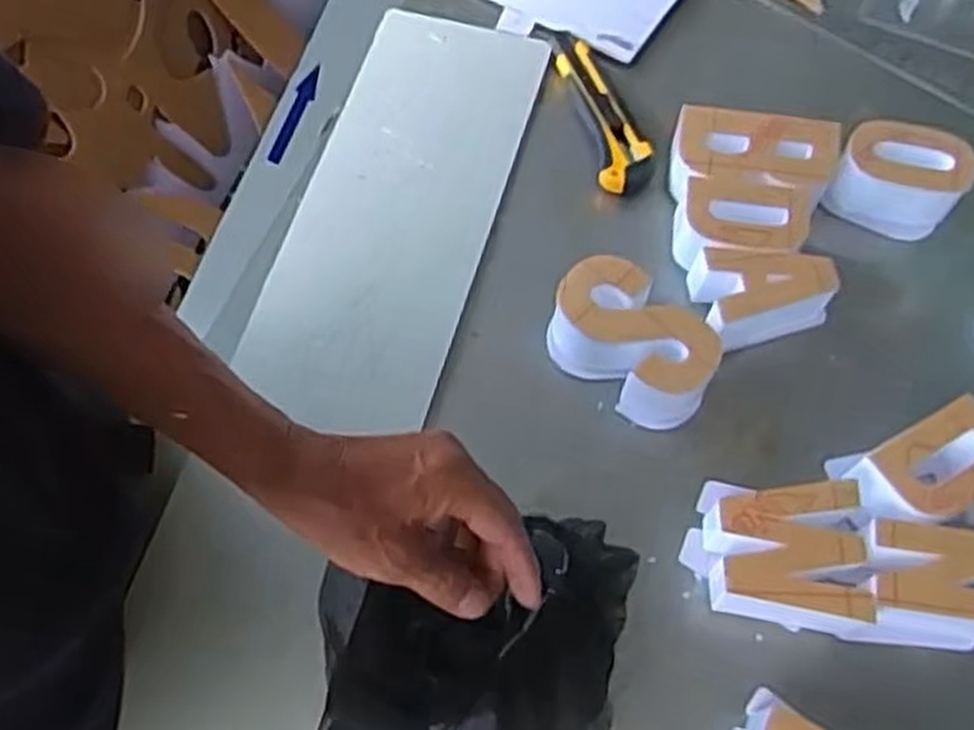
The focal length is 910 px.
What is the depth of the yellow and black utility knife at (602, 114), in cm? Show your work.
Edges: (567, 34), (627, 197)
Actual size parallel to the image plane ≈ 13.1 cm
Apparent size = √((627 - 567)² + (197 - 34)²) = 174 px
Distance from the camera = focal length × actual size / apparent size = 910 × 13.1 / 174 = 68.5 cm
